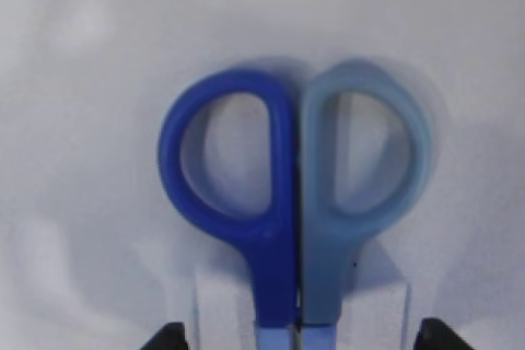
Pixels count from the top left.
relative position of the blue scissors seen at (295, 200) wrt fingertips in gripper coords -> 0.000 m left, 0.032 m up and 0.001 m forward
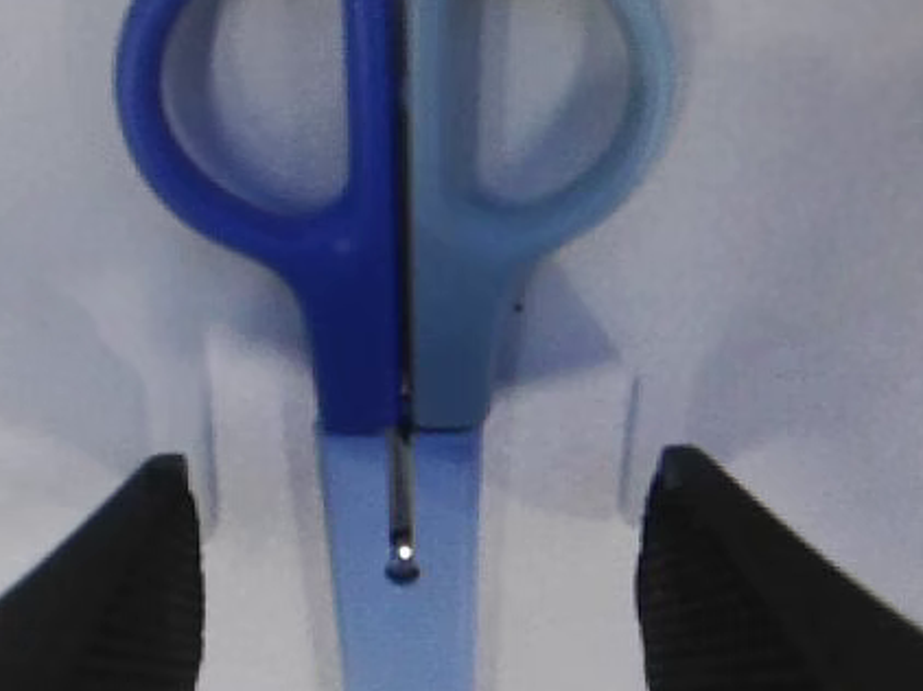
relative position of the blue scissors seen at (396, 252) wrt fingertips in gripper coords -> 0.002 m left, 0.029 m up and 0.001 m back
